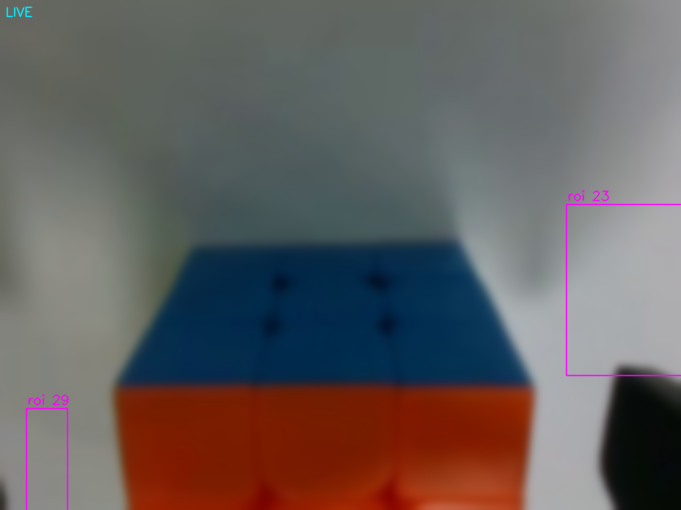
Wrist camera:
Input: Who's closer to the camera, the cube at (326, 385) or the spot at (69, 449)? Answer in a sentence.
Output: From the camera's viewpoint, the closer of the cube at (326, 385) and the spot at (69, 449) is the cube at (326, 385).
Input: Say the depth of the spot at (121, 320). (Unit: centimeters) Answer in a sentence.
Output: The camera sees the spot at (121, 320) at a depth of 15.0cm.
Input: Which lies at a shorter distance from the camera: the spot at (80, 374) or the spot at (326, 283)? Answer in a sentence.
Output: Of the two, the spot at (80, 374) and the spot at (326, 283), the one nearest the camera is the spot at (326, 283).
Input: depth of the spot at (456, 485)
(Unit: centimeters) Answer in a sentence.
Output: Measured from the camera, the spot at (456, 485) is 10.6cm away.
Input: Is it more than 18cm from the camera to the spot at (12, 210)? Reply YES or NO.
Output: NO
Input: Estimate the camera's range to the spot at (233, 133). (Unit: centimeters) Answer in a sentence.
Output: The camera's distance to the spot at (233, 133) comes out to 13.8cm.
